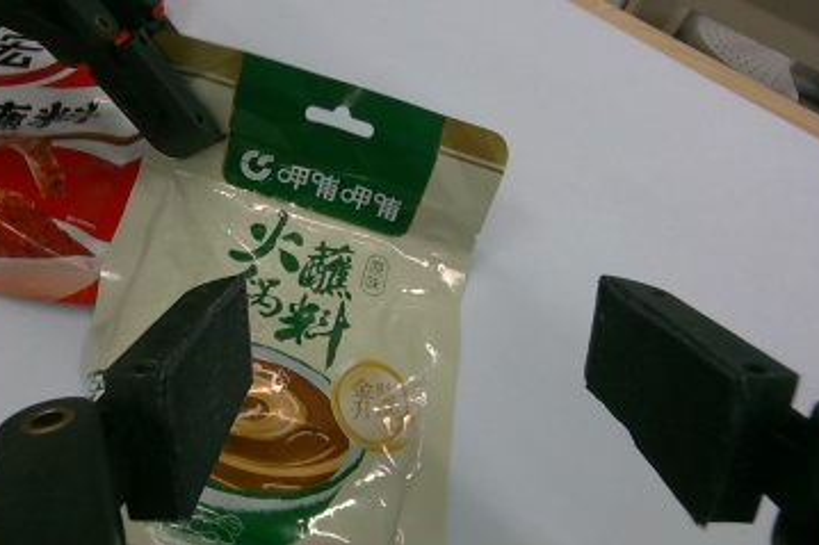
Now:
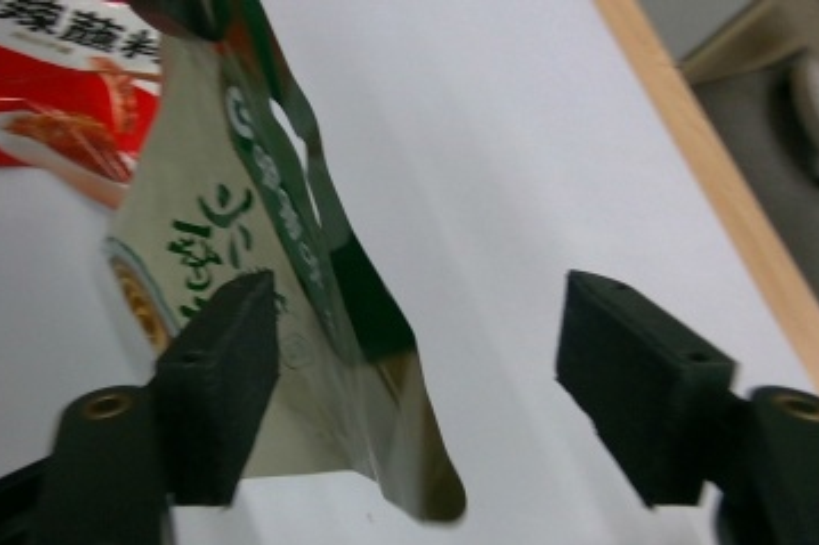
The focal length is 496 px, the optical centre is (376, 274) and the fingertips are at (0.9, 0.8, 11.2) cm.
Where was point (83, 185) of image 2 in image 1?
[12, 285]
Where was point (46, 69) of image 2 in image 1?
out of view
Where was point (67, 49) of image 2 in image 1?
out of view
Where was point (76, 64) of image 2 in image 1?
out of view
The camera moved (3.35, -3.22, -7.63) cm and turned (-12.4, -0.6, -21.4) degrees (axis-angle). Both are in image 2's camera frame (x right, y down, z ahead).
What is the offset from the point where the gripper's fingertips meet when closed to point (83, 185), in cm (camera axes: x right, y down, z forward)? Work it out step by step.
Same point in image 1: (12, 285)
Lens distortion: small
Corrected for the turn = (12, 285) rotated by (12.4, 0.6, 21.4) degrees = (45, 39)
Shift in y = 39 − 185 = -146 px
Pixels from centre = 39 − 274 = -235 px
Depth = (focal length × move down − pixels from centre × move ahead) ÷ shift = (496 × (-3.22) − (-235) × (-7.63)) ÷ (-146) = (-1597.12 − 1793.05) ÷ (-146) = -3390.17 ÷ (-146) = 23.2 cm
Right of the camera = (x − centre x) × depth ÷ focal length = (83 − 376) × 23.2 ÷ 496 = -13.7 cm
Down from the camera = (y − centre y) × depth ÷ focal length = (185 − 274) × 23.2 ÷ 496 = -4.2 cm
From the fingertips = (right, down, depth) − fingertips = (-13.7, -4.2, 23.2) − (0.9, 0.8, 11.2) = (-14.6, -5.0, 12.0) cm
If I closed now, would that point be between the fingertips? no
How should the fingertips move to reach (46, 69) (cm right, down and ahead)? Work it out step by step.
Same point in image 1: out of view, so can't triangulate
Depth by eye ≈ 23.1 cm
Right of the camera ≈ -15.5 cm
Down from the camera ≈ -9.7 cm
From the fingertips = (right, down, depth) − fingertips = (-15.5, -9.7, 23.1) − (0.9, 0.8, 11.2) = (-16.4, -10.5, 11.9) cm
If I closed now, would that point be between the fingertips? no
